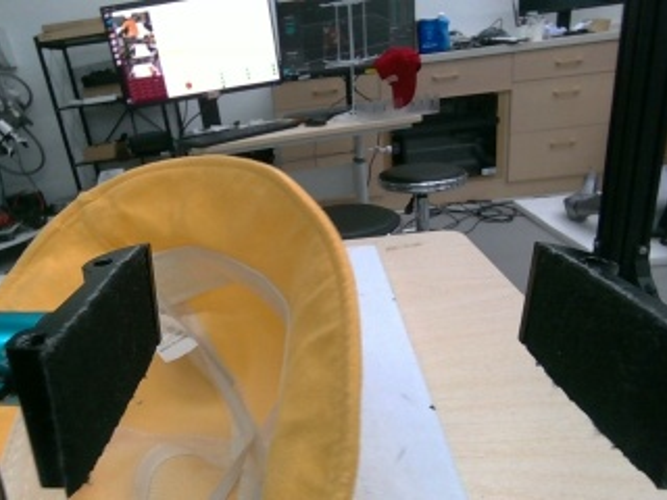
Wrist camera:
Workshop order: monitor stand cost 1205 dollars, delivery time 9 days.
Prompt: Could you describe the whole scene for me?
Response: In the foreground, two black gripper jaws frame a yellow brimmed hat near a pale wooden table. Behind it are round stools, a desk with monitors and a red item, and wooden cabinets with drawers. A black shelving unit stands against the wall on the left, and cables lie on the floor.

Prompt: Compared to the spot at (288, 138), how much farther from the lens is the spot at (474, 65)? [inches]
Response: ~41.2 in.

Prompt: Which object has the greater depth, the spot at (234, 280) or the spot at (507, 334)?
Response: The spot at (507, 334).

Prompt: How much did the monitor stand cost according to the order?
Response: The monitor stand cost 1205 dollars.

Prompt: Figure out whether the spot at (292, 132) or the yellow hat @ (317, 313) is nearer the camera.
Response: The yellow hat @ (317, 313).

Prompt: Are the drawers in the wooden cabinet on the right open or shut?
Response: Shut.

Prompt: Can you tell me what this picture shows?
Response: A yellow fabric hat sits between two black gripper jaws above a light wooden table in a cluttered workspace.

